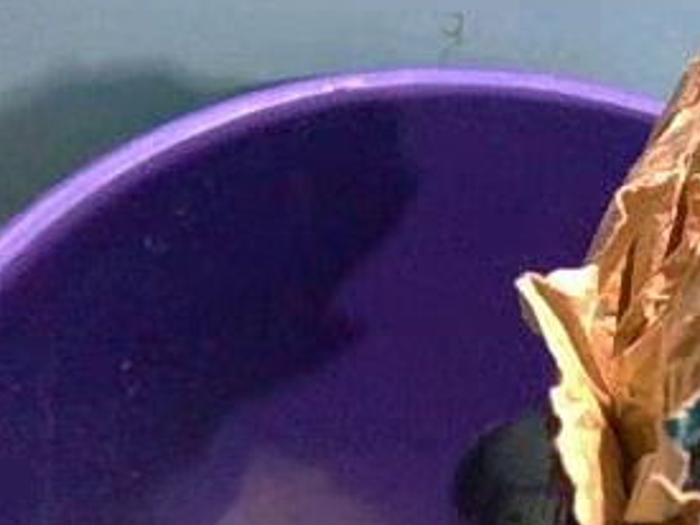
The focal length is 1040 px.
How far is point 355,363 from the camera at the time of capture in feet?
0.916

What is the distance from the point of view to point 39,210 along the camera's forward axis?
0.182 meters

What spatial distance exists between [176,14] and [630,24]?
10.7 centimetres

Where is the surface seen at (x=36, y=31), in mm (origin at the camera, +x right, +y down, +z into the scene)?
(-63, -46, 232)

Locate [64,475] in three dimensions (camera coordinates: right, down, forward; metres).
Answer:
(-0.058, 0.044, 0.220)

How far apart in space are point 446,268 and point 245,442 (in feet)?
0.229

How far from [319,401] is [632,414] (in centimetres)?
20.5

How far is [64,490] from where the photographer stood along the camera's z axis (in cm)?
22.2

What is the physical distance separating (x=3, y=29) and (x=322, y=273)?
0.082 m

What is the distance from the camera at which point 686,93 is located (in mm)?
97

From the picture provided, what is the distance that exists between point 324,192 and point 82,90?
0.058 meters

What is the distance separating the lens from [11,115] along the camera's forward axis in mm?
246

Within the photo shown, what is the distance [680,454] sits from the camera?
7.3 centimetres

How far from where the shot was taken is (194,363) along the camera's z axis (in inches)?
9.47

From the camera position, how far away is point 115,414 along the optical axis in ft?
0.744

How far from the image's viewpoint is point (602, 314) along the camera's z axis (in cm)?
9.3

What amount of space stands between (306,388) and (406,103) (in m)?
0.086

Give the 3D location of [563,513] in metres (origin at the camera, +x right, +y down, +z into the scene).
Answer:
(0.015, 0.018, 0.071)
